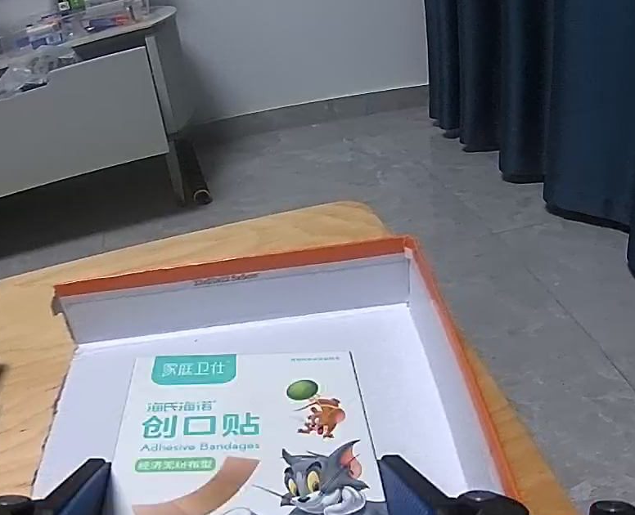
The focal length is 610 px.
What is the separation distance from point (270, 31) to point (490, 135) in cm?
63.3

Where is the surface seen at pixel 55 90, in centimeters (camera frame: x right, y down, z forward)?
(-49.2, -33.4, 107.2)

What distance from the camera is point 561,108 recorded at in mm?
1119

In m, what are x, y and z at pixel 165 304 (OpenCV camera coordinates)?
(-0.093, 0.028, 0.369)

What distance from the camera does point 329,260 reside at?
0.367 metres

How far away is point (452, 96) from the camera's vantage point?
60.14 inches

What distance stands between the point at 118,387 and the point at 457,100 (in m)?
1.378

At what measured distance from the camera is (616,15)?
93.7 cm

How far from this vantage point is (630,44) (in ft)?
3.108

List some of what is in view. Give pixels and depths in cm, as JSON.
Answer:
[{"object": "teal-and-white adhesive-bandage box", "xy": [245, 471], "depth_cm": 12.8}]

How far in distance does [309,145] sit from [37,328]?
127.5cm

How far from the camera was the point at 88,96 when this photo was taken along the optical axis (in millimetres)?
1097

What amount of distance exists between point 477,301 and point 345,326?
68.4cm

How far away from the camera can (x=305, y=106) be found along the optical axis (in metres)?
1.700

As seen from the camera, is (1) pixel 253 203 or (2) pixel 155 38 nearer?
(2) pixel 155 38

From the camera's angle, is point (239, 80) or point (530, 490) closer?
point (530, 490)

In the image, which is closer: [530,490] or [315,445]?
[315,445]

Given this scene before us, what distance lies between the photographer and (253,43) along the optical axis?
1.578 metres
